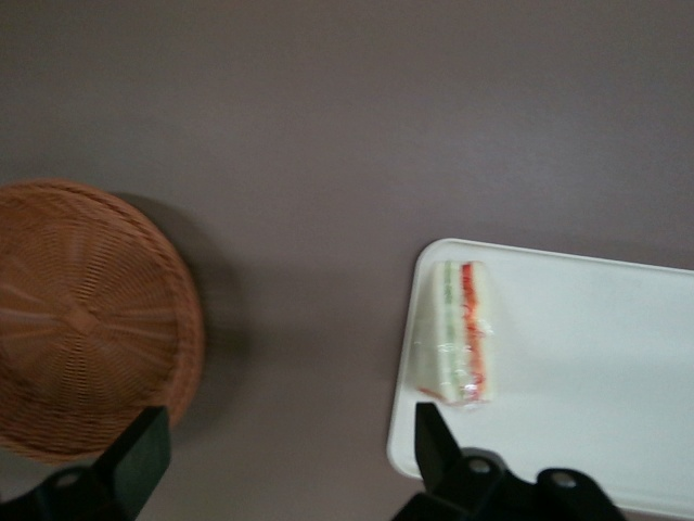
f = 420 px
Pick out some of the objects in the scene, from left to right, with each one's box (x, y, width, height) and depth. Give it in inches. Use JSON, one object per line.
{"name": "brown wicker basket", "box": [0, 180, 204, 283], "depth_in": 17.8}
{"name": "white tray", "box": [388, 239, 306, 280], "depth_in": 17.3}

